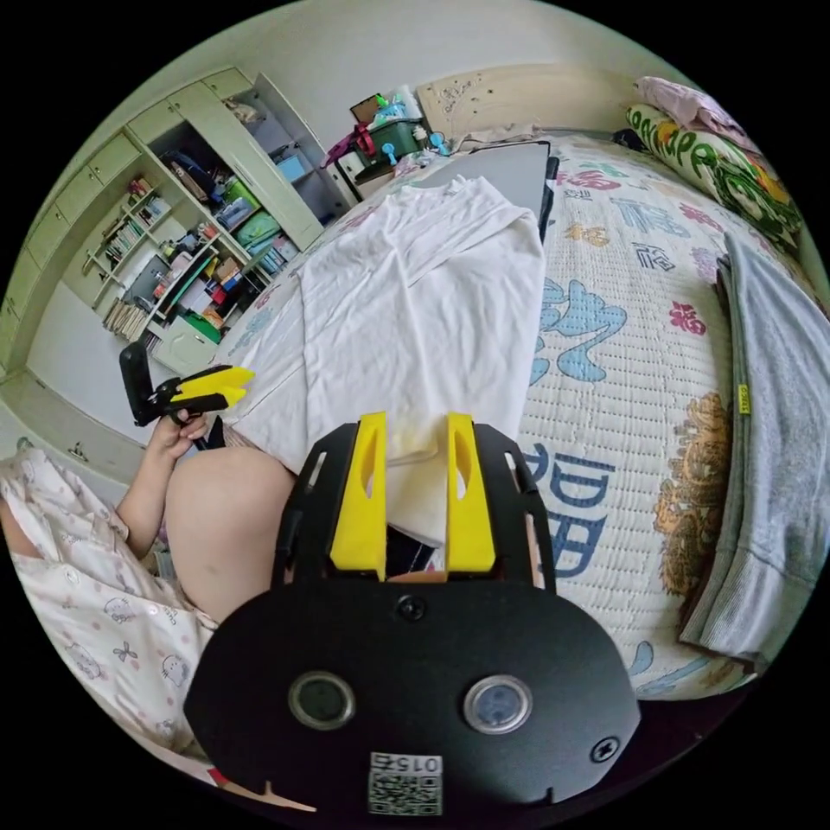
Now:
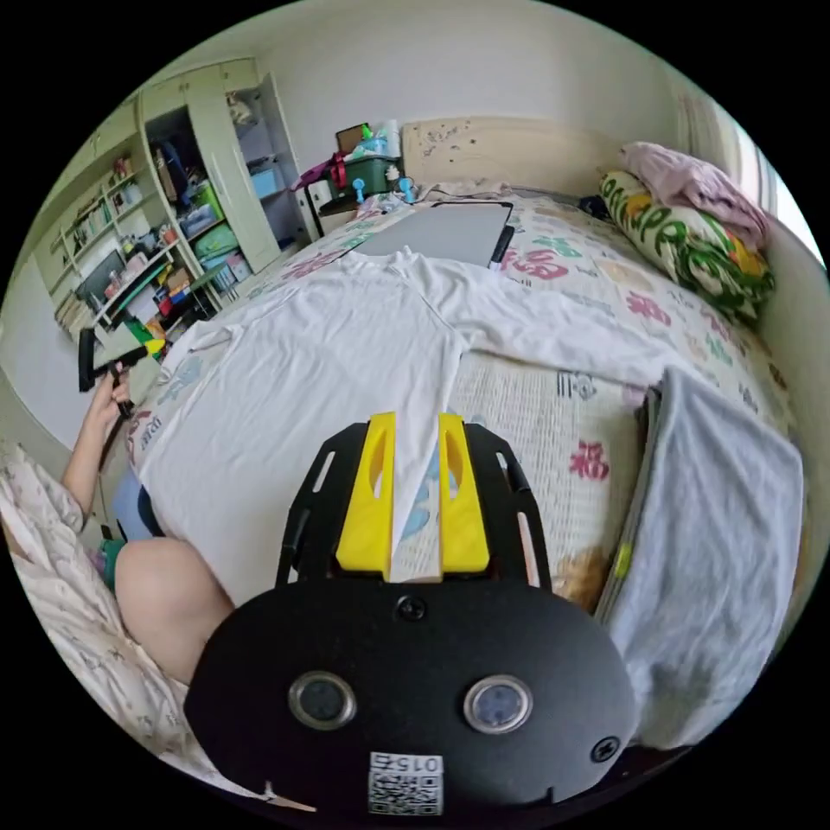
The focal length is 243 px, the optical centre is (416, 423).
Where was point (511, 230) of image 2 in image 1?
[555, 159]
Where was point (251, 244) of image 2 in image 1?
[292, 224]
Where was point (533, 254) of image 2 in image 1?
[583, 174]
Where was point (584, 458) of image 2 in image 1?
[681, 315]
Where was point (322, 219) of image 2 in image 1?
[360, 187]
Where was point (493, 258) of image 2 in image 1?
[547, 179]
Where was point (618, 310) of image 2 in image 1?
[675, 215]
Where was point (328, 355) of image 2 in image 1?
[410, 256]
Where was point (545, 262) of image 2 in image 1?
[597, 178]
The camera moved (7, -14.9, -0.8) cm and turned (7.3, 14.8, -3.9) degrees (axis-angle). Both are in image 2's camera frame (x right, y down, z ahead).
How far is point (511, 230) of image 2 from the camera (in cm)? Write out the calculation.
In image 1: (555, 159)
Lens distortion: too large to triangulate
Estimated depth ≈ 85.2 cm
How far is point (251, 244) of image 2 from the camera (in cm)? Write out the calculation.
In image 1: (292, 224)
Lens distortion: too large to triangulate
Estimated depth ≈ 222.6 cm
